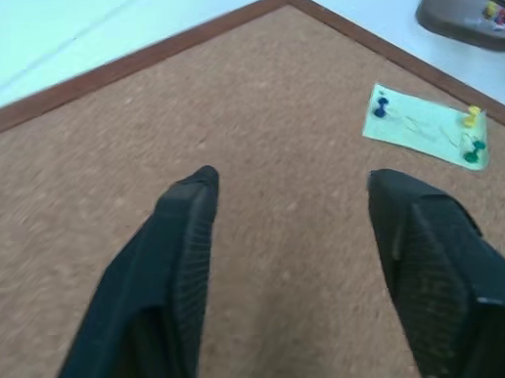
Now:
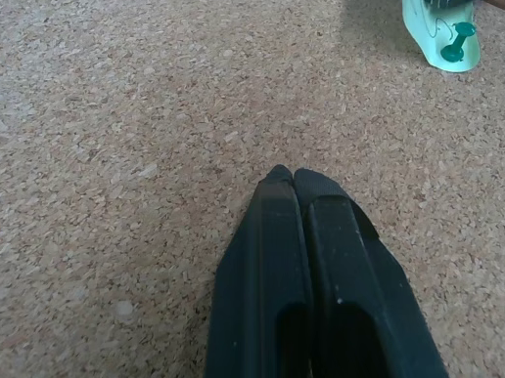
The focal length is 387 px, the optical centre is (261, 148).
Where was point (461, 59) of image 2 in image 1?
[476, 161]
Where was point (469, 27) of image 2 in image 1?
[481, 143]
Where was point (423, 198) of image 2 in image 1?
hidden
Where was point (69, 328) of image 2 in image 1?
[258, 278]
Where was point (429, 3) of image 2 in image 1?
[458, 124]
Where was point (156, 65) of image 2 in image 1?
[290, 146]
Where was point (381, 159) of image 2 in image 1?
hidden
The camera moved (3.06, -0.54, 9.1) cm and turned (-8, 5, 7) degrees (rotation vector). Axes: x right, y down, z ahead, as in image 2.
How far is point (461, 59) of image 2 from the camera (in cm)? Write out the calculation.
Same point in image 1: (476, 161)
Lens distortion: small
Without the rotation = (476, 161) rotated by (8, -5, -7) degrees = (432, 84)
Parallax in x = 432 − 461 = -29 px
Pixels from centre = 432 − 261 = 171 px
Depth = (focal length × move right − pixels from centre × move ahead) / parallax = (387 × 3.06 − 171 × 9.1) / (-29) = (1184.22 − 1556.1) / (-29) = -371.88 / (-29) = 12.8 cm
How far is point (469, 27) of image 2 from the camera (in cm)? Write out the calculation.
Same point in image 1: (481, 143)
Lens distortion: small
Without the rotation = (481, 143) rotated by (8, -5, -7) degrees = (436, 66)
Parallax in y = 66 − 27 = 39 px
Pixels from centre = 66 − 148 = -82 px
Depth = (focal length × move down − pixels from centre × move ahead) / parallax = (387 × (-0.54) − (-82) × 9.1) / 39 = (-208.98 − (-746.2)) / 39 = 537.22 / 39 = 13.8 cm
